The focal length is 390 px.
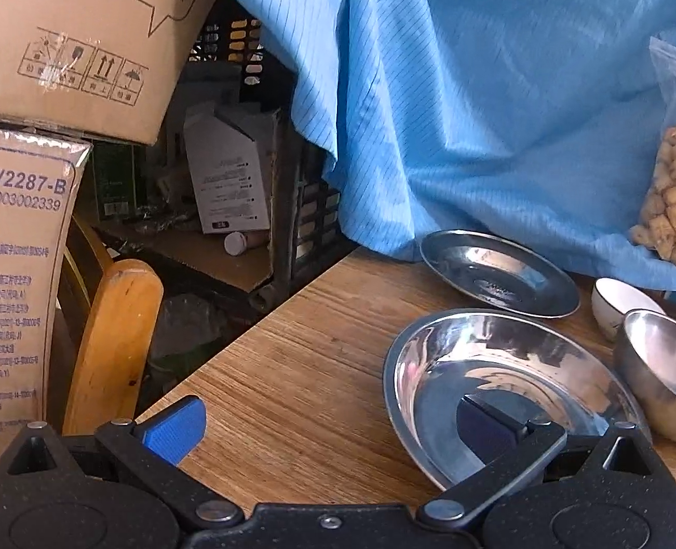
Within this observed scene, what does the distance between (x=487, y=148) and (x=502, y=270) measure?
0.427 ft

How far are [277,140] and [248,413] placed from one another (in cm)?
19.7

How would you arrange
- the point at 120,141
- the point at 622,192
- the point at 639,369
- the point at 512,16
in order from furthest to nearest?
the point at 622,192, the point at 512,16, the point at 120,141, the point at 639,369

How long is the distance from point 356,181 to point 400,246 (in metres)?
0.077

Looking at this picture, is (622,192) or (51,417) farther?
(622,192)

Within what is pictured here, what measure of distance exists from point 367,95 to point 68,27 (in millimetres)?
212

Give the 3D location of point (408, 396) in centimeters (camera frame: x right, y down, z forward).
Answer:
(3.6, 6.2, 19.1)

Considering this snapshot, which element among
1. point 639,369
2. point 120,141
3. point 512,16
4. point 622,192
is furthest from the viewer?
point 622,192

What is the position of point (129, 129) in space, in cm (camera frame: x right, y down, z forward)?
(-13.9, -10.1, 22.3)

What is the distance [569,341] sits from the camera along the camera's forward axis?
221 mm

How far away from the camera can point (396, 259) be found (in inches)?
13.98

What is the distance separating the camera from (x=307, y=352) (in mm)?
234

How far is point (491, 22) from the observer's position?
298 millimetres

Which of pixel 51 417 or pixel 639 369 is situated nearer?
pixel 639 369

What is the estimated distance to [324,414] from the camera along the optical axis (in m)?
0.192

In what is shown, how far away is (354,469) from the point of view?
0.164 metres

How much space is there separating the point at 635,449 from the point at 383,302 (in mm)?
230

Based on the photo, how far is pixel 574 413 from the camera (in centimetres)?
19.5

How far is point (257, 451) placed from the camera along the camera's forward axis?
6.54 inches

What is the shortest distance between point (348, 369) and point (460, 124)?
27.8 centimetres

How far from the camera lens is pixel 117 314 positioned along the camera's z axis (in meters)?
0.220

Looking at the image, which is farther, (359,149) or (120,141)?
(359,149)

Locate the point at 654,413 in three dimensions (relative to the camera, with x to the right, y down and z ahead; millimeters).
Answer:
(197, 80, 169)
